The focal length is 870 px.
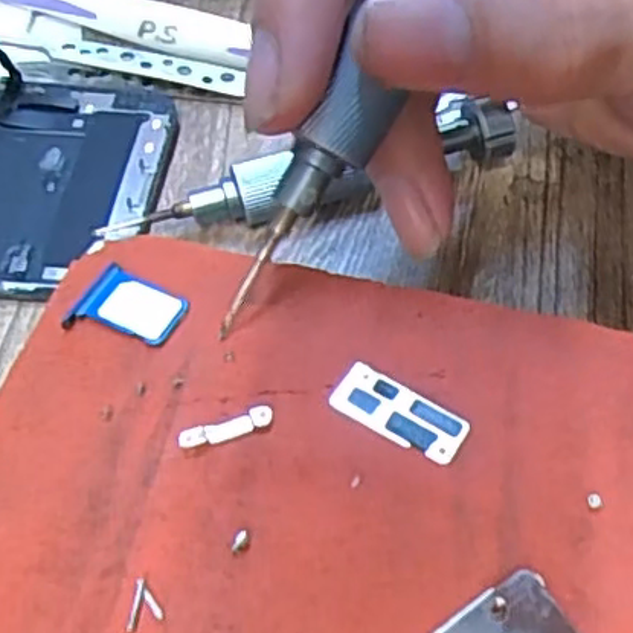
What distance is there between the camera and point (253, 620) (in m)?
0.132

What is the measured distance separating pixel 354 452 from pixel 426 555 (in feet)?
0.068

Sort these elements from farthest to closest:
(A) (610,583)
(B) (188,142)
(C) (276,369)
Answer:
(B) (188,142) → (C) (276,369) → (A) (610,583)

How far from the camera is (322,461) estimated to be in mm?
145

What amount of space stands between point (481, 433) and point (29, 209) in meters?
0.136

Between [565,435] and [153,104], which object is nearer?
[565,435]

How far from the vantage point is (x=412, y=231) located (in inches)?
6.38

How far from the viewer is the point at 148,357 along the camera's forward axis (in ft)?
0.517

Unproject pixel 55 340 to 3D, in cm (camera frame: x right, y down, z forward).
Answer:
(-4.6, 0.4, 16.1)

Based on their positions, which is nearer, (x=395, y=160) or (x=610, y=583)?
(x=610, y=583)

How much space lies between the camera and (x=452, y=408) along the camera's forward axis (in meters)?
0.149

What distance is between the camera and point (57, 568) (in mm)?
139

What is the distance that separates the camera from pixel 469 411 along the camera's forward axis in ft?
0.487

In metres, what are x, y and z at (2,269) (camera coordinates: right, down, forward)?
(-0.075, -0.012, 0.218)

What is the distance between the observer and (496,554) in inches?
5.29

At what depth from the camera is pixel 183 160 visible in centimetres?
23.8

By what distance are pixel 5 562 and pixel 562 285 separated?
13.4cm

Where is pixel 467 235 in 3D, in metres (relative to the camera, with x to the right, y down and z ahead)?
(0.038, -0.020, 0.217)

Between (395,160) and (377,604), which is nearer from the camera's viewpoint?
(377,604)

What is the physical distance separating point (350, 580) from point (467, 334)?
0.157 feet

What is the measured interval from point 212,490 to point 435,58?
7.7 cm

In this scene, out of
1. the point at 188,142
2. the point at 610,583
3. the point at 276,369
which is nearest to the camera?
the point at 610,583

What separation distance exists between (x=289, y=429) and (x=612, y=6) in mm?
86
